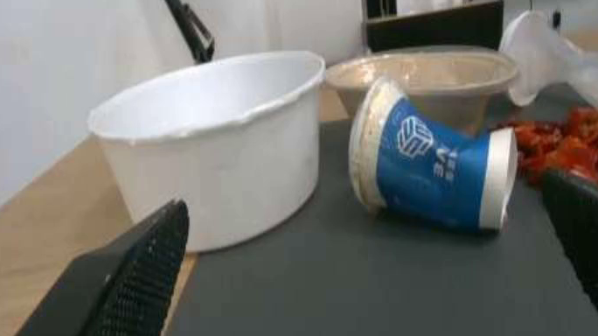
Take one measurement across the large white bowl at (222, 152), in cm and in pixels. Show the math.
Real size: about 18.2 cm
Edge pixels: (116, 181), (319, 126)
Apparent size = sqrt((319 - 116)^2 + (181 - 126)^2) = 210 px
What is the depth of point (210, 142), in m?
0.33
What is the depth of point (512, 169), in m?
0.33
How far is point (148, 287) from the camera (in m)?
0.10
